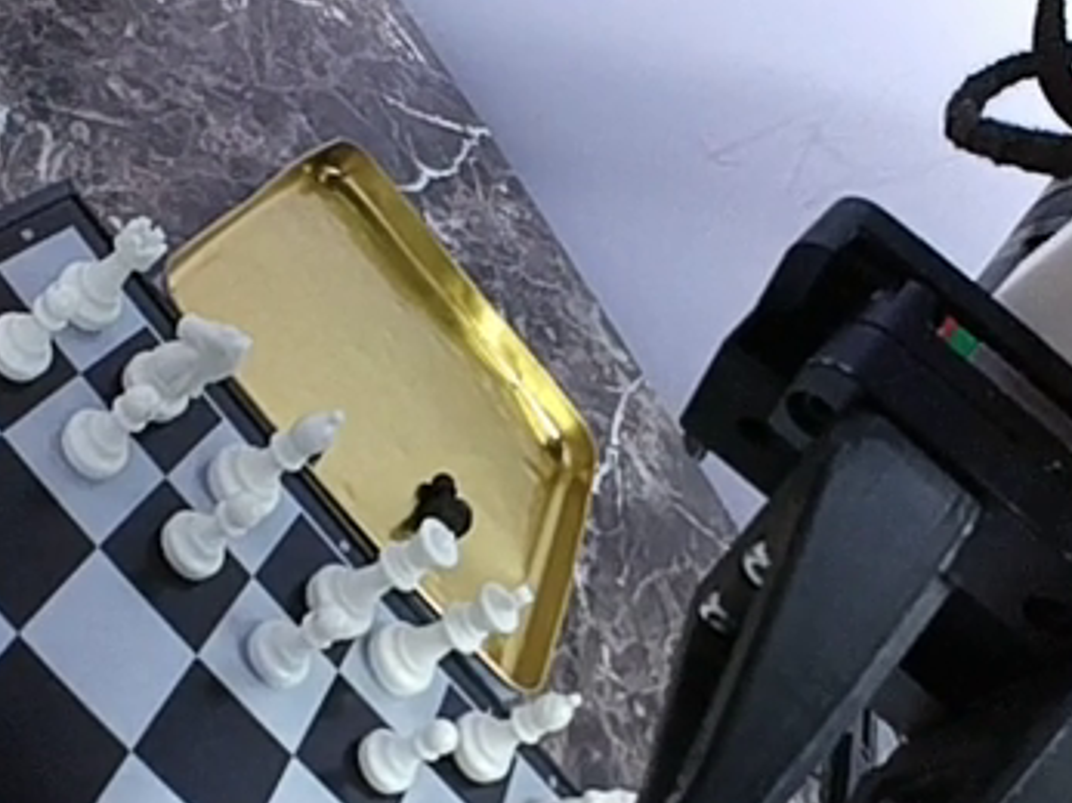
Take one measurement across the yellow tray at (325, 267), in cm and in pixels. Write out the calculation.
Real size ≈ 18.1 cm
Edge pixels: (248, 200), (571, 595)
Size in pixels = sqrt((571 - 248)^2 + (595 - 200)^2) = 510 px
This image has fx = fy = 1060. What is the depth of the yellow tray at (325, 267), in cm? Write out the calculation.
Depth = focal length * real size / size in pixels = 1060 * 18.1 / 510 = 37.6 cm
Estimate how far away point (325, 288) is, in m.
0.357
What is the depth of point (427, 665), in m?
0.268
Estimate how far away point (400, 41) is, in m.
0.535
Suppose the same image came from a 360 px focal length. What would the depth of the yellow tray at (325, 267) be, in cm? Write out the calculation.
Depth = focal length * real size / size in pixels = 360 * 18.1 / 510 = 12.8 cm
